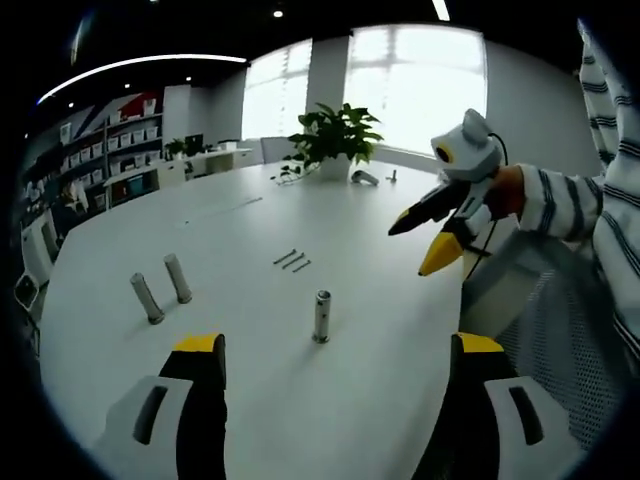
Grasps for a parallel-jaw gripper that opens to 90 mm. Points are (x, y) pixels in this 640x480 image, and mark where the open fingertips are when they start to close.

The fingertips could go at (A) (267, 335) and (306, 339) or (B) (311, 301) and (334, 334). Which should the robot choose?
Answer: B

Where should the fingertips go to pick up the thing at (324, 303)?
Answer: [[304, 315], [340, 318]]

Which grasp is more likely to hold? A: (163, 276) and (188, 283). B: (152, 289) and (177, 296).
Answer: A

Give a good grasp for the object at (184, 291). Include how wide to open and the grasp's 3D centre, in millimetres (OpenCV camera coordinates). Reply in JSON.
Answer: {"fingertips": [[166, 275], [188, 279]], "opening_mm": 41, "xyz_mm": [-200, 42, 213]}

